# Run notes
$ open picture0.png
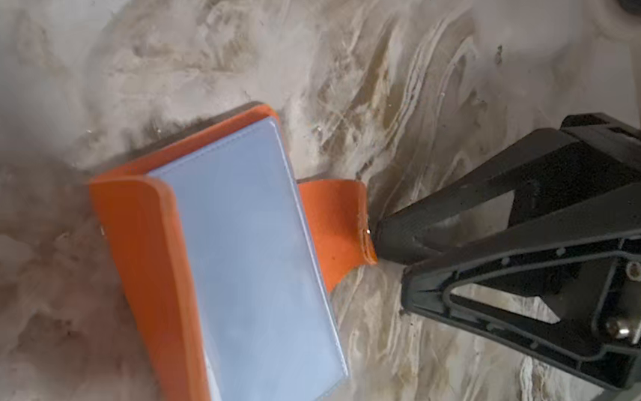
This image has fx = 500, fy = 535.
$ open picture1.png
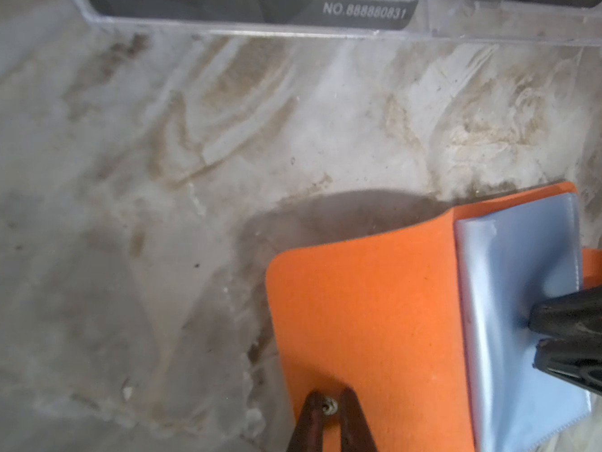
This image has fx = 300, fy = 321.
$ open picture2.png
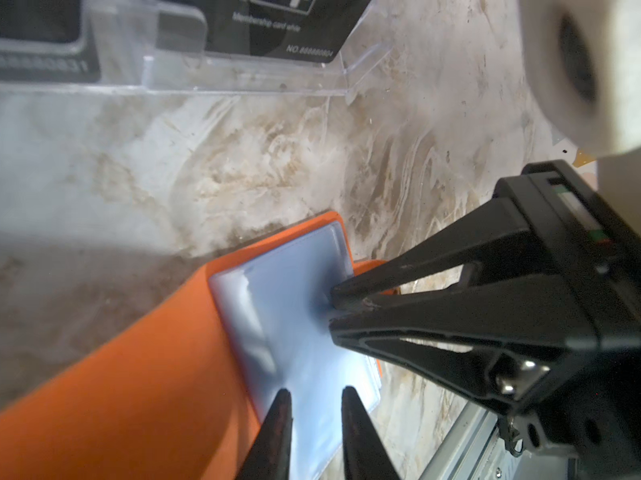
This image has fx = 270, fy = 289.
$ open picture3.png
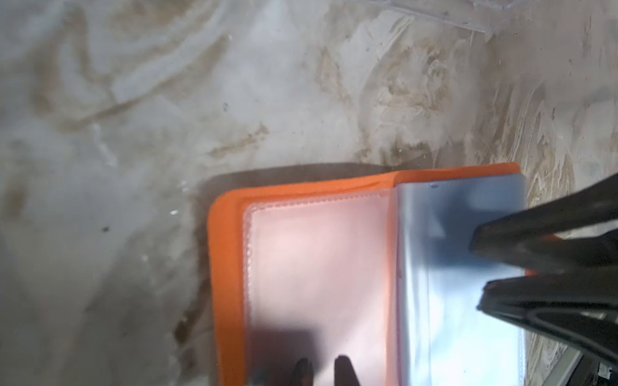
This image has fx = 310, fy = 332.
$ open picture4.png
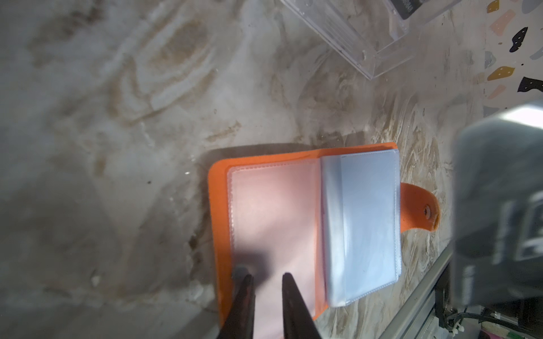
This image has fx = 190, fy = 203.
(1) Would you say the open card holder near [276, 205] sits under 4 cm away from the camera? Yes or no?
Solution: no
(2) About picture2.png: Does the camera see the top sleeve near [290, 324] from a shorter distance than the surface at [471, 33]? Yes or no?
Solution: yes
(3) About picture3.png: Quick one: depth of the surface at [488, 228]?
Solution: It's roughly 10.9 cm from the lens.
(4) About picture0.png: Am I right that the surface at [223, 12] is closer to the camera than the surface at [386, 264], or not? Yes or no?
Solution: yes
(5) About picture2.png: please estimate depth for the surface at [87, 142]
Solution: 8.0 cm or so.
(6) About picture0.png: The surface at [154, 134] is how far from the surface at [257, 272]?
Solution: approx 5.3 cm
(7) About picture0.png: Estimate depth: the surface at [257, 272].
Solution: About 16.2 cm.
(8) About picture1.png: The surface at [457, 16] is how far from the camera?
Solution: Around 10.7 cm.
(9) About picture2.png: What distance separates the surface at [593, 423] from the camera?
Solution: I'd estimate 8.2 cm.
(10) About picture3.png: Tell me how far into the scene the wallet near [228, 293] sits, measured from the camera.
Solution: Depth: 8.0 cm.
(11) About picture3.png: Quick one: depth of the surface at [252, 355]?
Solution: Around 8.5 cm.
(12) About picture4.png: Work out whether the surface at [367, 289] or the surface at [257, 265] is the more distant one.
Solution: The surface at [367, 289].
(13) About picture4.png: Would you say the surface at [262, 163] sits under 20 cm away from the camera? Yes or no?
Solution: yes
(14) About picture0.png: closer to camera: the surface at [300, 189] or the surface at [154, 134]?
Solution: Looks like the surface at [154, 134].
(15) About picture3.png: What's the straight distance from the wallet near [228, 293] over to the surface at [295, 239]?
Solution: It comes to 2.2 cm.
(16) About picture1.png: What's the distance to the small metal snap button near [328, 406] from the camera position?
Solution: The camera is 9.1 cm from the small metal snap button near [328, 406].
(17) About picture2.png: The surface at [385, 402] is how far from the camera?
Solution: It's 16.7 cm away.
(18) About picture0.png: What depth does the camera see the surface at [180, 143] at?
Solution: 15.4 cm, roughly.
